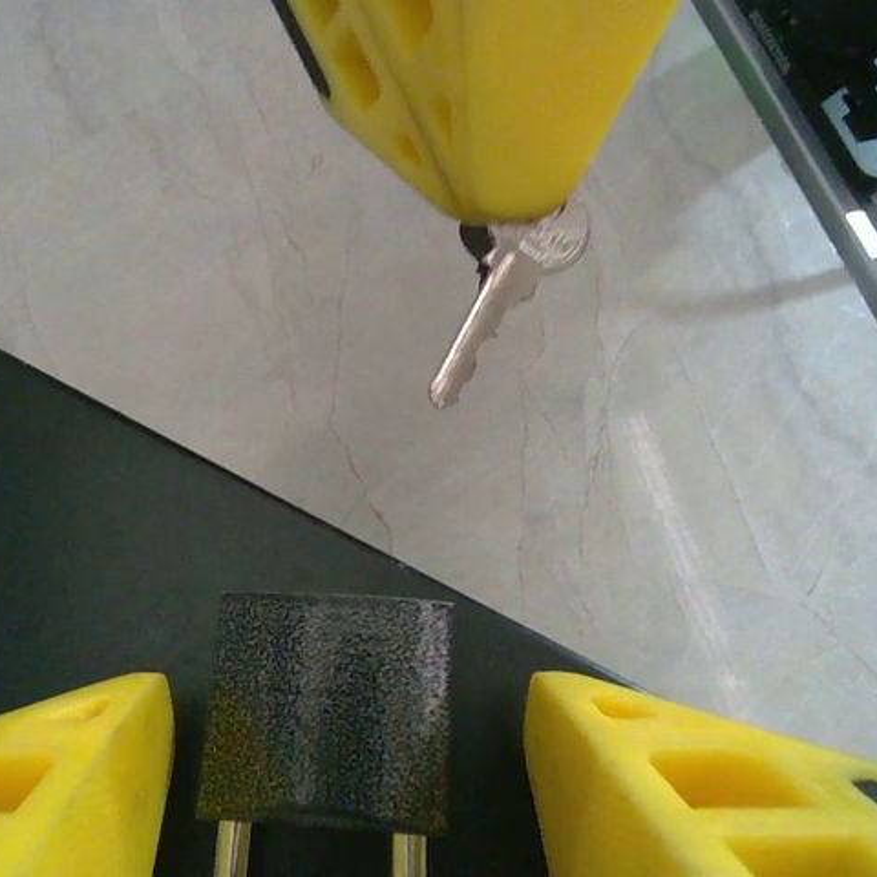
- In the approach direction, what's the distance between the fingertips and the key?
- 0.030 m along the approach axis.
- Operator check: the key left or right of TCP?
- For the key, it's right.
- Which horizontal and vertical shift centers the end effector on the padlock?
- Shift it 0.003 m to the left and 0.005 m up.
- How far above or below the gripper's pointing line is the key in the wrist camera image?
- Estimate: 0.047 m up.
